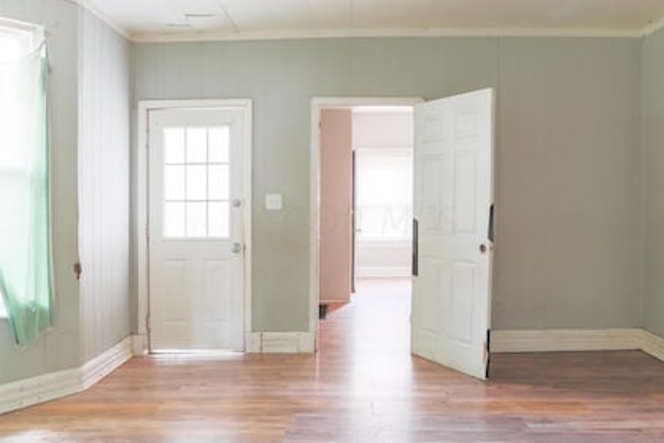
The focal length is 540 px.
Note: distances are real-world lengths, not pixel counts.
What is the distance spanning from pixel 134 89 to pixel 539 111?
343 cm

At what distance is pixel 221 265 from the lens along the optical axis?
184 inches

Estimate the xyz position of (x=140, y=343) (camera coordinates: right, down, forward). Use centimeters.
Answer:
(-162, 104, 468)

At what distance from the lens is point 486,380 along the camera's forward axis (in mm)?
3830

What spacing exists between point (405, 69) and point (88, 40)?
243cm

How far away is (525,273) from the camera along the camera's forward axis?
4.48 m

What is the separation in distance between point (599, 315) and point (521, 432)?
201 cm

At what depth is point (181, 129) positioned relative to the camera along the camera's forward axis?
4.68 m

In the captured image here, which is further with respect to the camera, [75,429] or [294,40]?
[294,40]

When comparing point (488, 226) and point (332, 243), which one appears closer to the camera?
point (488, 226)

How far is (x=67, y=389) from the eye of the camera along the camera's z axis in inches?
146

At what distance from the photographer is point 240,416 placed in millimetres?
3250

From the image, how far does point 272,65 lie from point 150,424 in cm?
292

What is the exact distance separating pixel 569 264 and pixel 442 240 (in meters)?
1.16

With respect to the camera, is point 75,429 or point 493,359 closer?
point 75,429

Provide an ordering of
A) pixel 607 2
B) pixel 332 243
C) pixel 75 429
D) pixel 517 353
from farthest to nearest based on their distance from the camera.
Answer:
1. pixel 332 243
2. pixel 517 353
3. pixel 607 2
4. pixel 75 429

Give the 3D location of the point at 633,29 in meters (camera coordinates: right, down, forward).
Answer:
(2.49, -1.59, 4.33)

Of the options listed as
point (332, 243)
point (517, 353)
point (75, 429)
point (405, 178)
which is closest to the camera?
point (75, 429)

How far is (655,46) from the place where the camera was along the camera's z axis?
167 inches

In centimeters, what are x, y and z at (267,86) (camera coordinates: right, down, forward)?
(-54, -114, 459)

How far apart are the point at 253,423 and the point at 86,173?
2126mm

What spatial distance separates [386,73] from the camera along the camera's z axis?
451 centimetres

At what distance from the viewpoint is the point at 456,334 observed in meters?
4.12
